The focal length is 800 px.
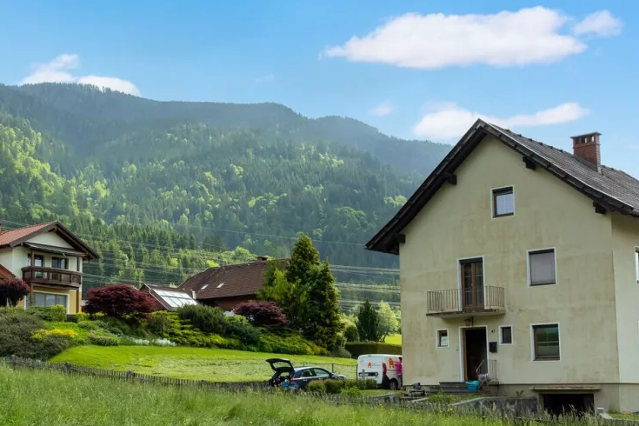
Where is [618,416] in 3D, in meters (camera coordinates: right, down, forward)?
(9.31, 6.55, 26.82)

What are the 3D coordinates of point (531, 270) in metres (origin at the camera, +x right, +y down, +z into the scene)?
(7.77, 2.28, 31.64)

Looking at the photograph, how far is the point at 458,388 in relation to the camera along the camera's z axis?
3169 centimetres

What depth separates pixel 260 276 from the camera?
251 feet

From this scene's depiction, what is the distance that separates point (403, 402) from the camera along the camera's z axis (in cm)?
2034

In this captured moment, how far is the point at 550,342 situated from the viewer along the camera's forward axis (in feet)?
101

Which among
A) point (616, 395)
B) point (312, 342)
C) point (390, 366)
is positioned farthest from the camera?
point (312, 342)

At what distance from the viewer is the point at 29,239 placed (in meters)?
62.0

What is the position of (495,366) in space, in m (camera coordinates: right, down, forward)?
(6.56, 5.94, 31.62)

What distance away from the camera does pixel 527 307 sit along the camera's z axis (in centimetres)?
3138

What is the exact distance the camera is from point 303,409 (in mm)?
14948

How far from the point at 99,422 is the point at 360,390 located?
70.9 ft

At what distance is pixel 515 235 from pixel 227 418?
69.2 feet

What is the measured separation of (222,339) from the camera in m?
51.0

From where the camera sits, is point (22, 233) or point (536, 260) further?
point (22, 233)

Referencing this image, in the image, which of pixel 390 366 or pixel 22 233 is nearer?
pixel 390 366

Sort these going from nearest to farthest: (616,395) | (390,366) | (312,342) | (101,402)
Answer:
1. (101,402)
2. (616,395)
3. (390,366)
4. (312,342)

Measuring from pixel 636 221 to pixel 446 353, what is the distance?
8385mm

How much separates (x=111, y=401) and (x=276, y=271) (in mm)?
50507

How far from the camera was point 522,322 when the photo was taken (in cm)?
3144

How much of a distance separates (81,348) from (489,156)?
21502 millimetres

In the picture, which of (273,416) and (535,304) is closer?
(273,416)

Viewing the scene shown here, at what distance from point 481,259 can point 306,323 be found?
27845mm
